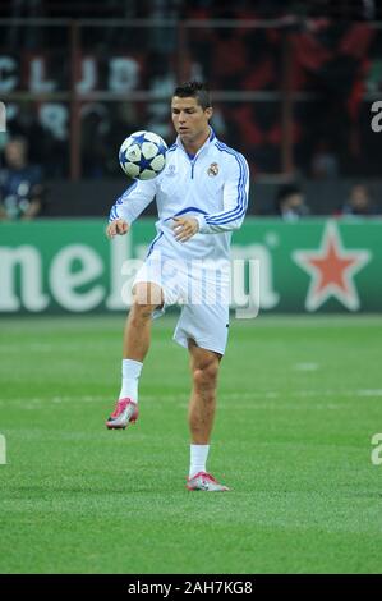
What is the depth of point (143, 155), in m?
19.20
